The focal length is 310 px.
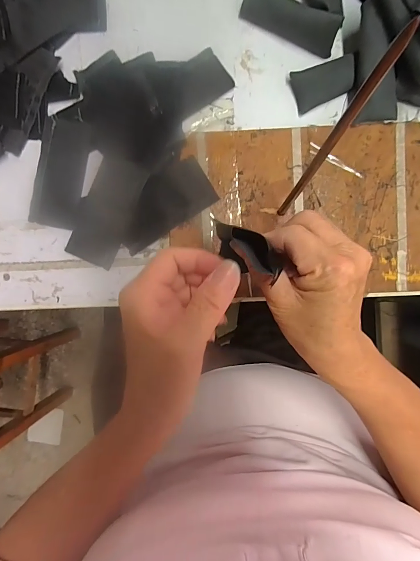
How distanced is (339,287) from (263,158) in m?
0.205

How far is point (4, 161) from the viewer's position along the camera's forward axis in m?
0.349

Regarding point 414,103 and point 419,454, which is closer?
point 419,454

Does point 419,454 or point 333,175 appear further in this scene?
point 333,175

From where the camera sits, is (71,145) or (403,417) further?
(71,145)

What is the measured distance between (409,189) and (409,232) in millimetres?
44

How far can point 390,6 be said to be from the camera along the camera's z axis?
0.287m

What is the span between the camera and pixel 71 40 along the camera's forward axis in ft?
1.137

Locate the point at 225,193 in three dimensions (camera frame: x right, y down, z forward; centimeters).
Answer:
(1.7, -9.3, 33.6)

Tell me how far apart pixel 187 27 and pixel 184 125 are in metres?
0.114

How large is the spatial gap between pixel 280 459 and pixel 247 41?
41.6 centimetres

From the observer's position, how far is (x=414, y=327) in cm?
85.6

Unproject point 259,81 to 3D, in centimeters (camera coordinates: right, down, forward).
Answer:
(5.4, -21.9, 34.6)

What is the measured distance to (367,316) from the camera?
983mm

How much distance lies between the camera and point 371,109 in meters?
0.320

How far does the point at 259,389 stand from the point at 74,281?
23.0 cm

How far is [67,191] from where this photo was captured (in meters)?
0.349

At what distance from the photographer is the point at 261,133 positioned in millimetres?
335

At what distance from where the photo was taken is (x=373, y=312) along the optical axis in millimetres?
959

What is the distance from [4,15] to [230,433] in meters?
0.476

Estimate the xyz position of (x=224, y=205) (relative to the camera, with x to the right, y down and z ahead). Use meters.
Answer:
(0.016, -0.079, 0.336)
